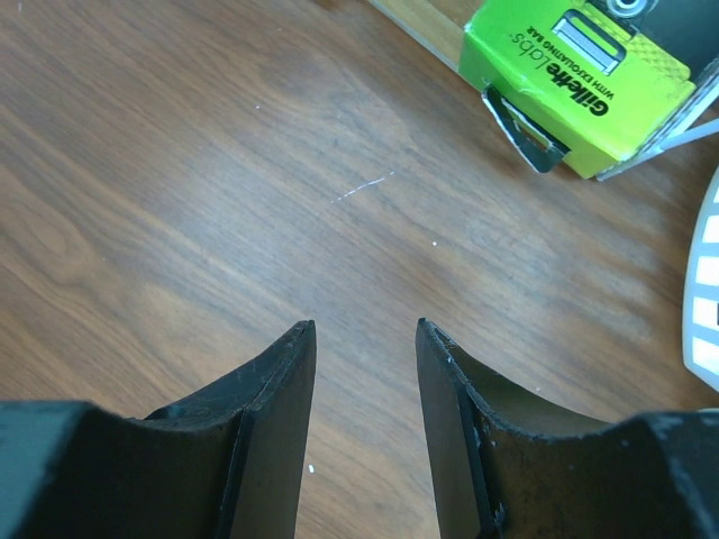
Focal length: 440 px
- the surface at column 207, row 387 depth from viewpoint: 88 mm.
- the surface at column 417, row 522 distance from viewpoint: 297 mm.
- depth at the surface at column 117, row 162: 310 mm.
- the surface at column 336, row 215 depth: 290 mm.
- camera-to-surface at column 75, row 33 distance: 308 mm.
